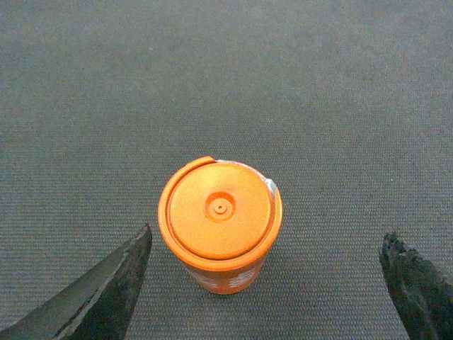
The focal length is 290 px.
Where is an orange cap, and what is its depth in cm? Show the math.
Position in the image: (219, 222)
Endpoints: (161, 194), (269, 249)
Apparent span = √((269 − 161)² + (249 − 194)²) = 121 px
True span ≈ 4.3 cm
Depth = focal length × true span / apparent span = 290 × 4.3 / 121 = 10.3 cm
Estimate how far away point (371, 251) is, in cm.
17.8
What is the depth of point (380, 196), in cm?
19.8
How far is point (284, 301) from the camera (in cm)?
16.3
